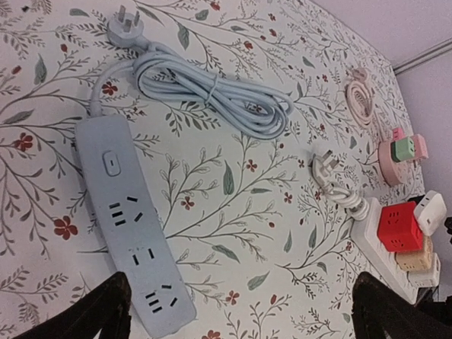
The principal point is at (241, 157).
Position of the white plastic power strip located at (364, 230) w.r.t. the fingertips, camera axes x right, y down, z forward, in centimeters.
18.1, 5.4, 25.2

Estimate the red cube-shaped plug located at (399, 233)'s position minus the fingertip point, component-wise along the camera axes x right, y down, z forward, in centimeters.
23.7, 6.0, 23.5

